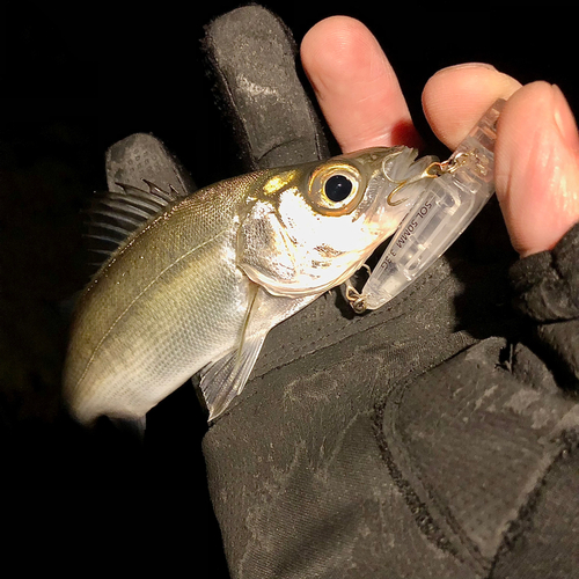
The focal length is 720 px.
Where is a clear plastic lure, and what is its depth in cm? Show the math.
Pixel: (435, 213)
Opposite edges: (359, 313), (503, 100)
Apparent span = sqrt((503 - 359)**2 + (313 - 100)**2) = 257 px
Real span ~ 5.0 cm
Depth = focal length * real span / apparent span = 720 * 5.0 / 257 = 14.0 cm
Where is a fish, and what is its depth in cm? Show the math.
Pixel: (222, 276)
Opposite edges: (63, 387), (413, 151)
Apparent span = sqrt((413 - 63)**2 + (387 - 151)**2) = 422 px
Real span ~ 8.9 cm
Depth = focal length * real span / apparent span = 720 * 8.9 / 422 = 15.2 cm
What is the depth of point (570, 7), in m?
0.173
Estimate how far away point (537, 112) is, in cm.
12.0
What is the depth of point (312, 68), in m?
0.163
